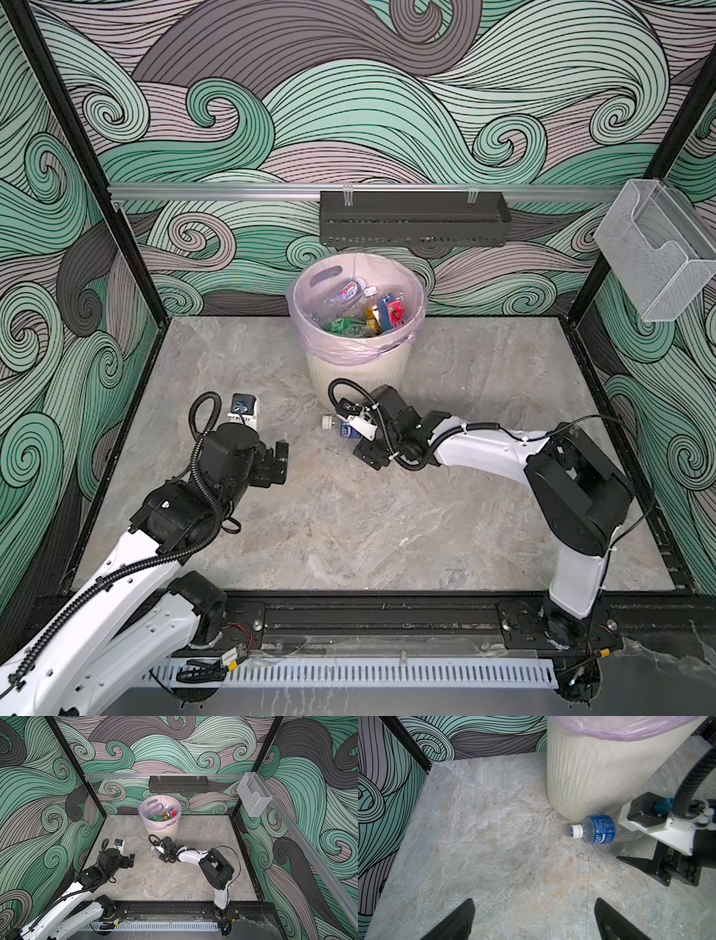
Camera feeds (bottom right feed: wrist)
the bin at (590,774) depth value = 21.9 cm
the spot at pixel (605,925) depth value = 8.1 cm
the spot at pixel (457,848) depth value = 32.9 cm
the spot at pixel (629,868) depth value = 29.4 cm
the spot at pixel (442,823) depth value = 36.5 cm
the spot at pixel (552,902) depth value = 26.7 cm
